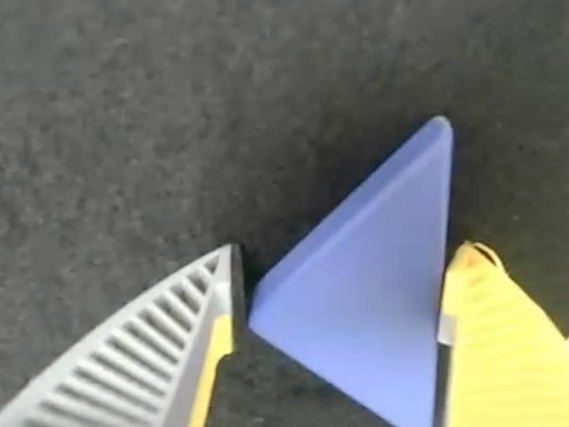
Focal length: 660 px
Which of these two is further from the camera: the spot at column 285, row 35, the spot at column 35, row 281? Of the two, the spot at column 285, row 35 and the spot at column 35, row 281, the farther is the spot at column 35, row 281.
what's the real distance the spot at column 111, row 28 to the spot at column 37, row 122 The distance separating the spot at column 111, row 28 and the spot at column 37, row 122 is roughly 1.8 centimetres.
I'm checking: the spot at column 96, row 416 further than 19 centimetres from the camera? No
i need the depth for the spot at column 37, row 122 The depth of the spot at column 37, row 122 is 9.4 centimetres.
Give an estimate of the distance between the spot at column 372, row 103 and the spot at column 285, row 35. Taking depth into account, the spot at column 372, row 103 and the spot at column 285, row 35 are 1.6 centimetres apart.
Could you tell me how far apart the spot at column 96, row 416 and the spot at column 35, row 281 really are? The spot at column 96, row 416 and the spot at column 35, row 281 are 3.1 centimetres apart.
How far is the spot at column 111, row 28 from where the picture was taken? Relative to the camera, the spot at column 111, row 28 sits at a depth of 8.7 centimetres.
